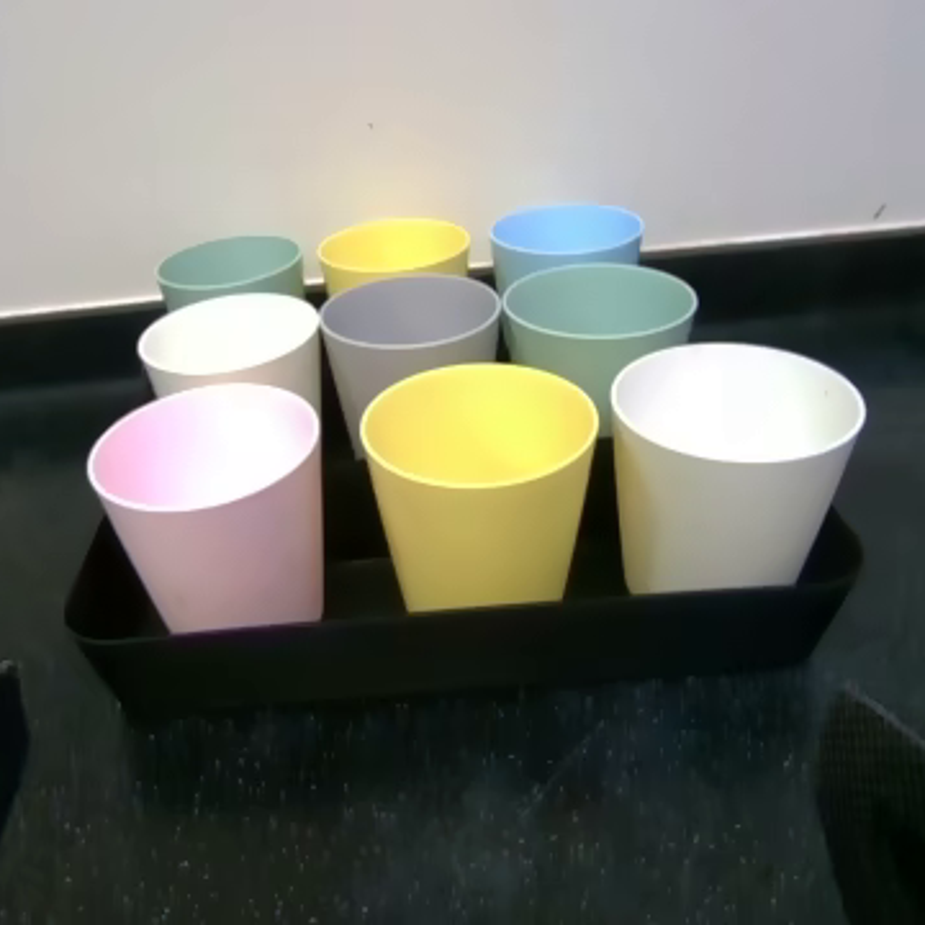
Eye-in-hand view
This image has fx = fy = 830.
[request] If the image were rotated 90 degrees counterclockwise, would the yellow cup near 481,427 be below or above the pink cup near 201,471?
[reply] above
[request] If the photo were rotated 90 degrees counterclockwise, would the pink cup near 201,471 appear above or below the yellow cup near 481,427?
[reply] below
